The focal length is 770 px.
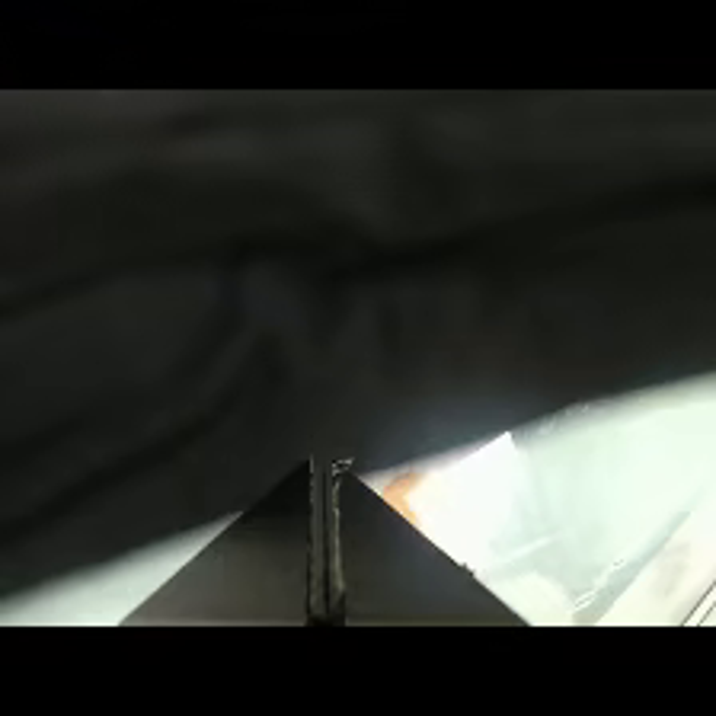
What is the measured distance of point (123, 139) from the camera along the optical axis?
261 millimetres

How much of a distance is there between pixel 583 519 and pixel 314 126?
0.819 feet

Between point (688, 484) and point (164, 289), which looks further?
point (688, 484)

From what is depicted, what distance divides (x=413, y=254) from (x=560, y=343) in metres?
0.108

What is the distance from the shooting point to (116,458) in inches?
10.35

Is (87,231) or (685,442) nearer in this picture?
(87,231)

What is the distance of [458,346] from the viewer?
35.6cm

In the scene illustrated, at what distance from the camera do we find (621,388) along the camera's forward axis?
1.398 ft

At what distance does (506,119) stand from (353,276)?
0.398 feet

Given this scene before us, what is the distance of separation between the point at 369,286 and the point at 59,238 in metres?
0.129

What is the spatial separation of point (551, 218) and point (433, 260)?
84 millimetres

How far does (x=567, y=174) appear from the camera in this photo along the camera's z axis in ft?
1.292

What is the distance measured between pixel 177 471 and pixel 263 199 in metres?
0.107

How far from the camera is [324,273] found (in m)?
0.312

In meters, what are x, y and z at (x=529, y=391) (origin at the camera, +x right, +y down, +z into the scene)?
(0.098, 0.011, 0.384)

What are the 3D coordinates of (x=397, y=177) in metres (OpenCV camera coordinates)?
(0.028, -0.084, 0.333)

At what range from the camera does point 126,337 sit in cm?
26.4

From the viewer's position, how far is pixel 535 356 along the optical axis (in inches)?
15.21

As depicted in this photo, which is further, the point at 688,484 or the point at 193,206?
the point at 688,484

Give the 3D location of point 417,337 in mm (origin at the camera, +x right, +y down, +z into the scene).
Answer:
(37, -15, 341)

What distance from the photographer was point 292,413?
0.998ft
